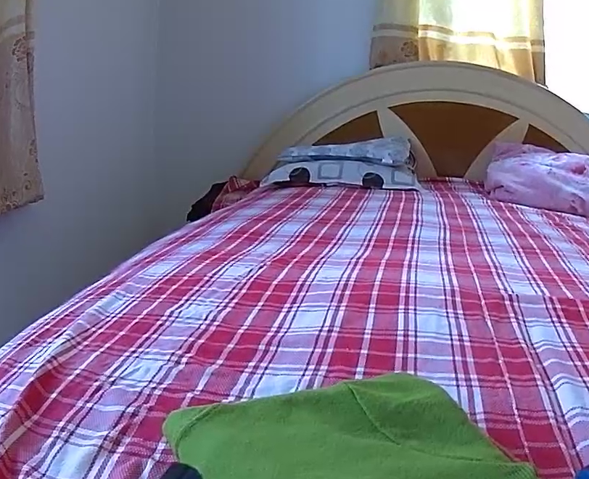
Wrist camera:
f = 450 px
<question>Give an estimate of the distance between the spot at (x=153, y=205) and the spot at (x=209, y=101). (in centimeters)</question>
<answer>Roughly 56.0 centimeters.</answer>
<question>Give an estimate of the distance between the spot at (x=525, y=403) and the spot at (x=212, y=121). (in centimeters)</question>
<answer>Roughly 199.0 centimeters.</answer>
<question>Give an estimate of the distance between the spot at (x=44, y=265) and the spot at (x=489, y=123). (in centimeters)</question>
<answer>Roughly 180.8 centimeters.</answer>
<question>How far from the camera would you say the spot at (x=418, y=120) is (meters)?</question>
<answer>Close to 1.826 meters.</answer>
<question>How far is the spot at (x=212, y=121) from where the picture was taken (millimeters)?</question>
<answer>Looks like 2102 millimeters.</answer>
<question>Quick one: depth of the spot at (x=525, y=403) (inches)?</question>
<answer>It's roughly 14.1 inches from the lens.</answer>
